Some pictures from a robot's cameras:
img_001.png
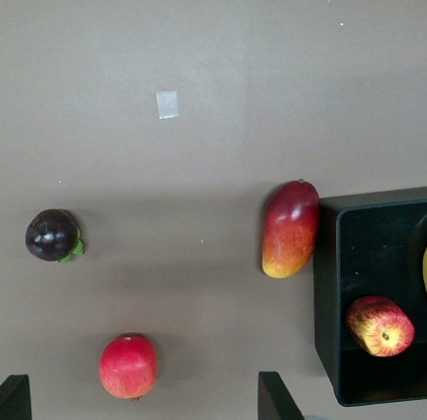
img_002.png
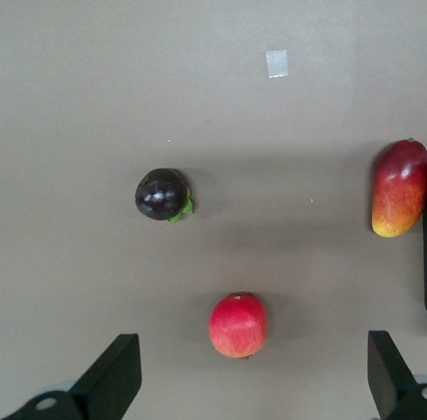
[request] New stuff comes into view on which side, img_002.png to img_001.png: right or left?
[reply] right
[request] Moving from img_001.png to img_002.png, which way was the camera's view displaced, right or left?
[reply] left
